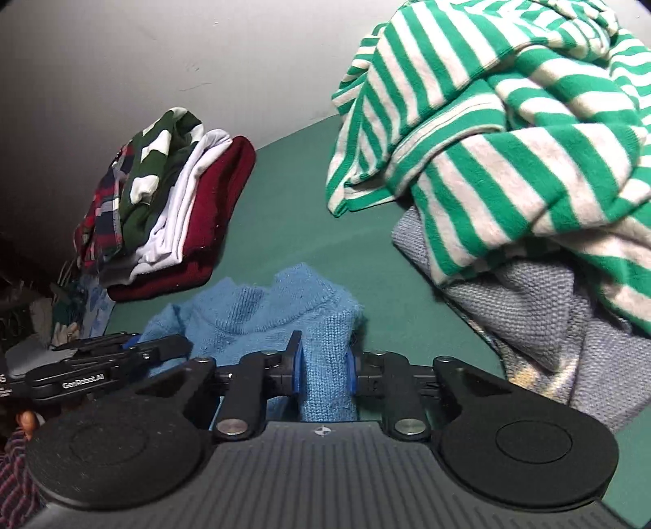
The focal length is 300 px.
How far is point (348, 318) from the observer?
13.4 centimetres

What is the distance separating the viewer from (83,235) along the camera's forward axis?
0.31 meters

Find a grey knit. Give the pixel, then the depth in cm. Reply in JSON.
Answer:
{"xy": [562, 326], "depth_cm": 8.8}

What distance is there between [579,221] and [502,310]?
0.06m

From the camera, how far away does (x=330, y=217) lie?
9.40 inches

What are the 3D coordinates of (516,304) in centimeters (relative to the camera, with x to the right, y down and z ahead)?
(8.3, 1.8, 11.0)

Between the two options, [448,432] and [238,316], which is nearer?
[448,432]

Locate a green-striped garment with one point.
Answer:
[509,130]

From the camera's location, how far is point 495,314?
117 mm

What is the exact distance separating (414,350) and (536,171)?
0.10m

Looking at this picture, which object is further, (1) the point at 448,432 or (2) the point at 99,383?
(2) the point at 99,383

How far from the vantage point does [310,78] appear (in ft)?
0.97

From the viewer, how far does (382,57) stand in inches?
6.54

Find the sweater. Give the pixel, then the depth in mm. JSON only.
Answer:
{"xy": [265, 313], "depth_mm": 188}

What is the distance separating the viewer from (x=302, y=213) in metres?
0.26

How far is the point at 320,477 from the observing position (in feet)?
0.14

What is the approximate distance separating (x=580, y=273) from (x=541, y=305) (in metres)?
0.02

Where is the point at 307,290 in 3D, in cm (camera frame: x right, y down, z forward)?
(-1.0, 1.6, 17.7)

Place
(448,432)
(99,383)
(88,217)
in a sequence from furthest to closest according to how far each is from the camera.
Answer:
(88,217), (99,383), (448,432)

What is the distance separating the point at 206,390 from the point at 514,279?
12.2 centimetres
